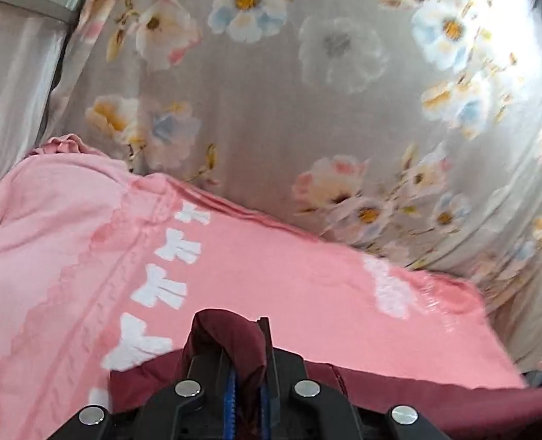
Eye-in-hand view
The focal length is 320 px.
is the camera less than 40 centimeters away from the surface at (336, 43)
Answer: No
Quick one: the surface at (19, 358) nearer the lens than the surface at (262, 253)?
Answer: Yes
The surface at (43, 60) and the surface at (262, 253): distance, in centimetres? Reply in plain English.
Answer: The actual distance between the surface at (43, 60) and the surface at (262, 253) is close to 68.4 centimeters.
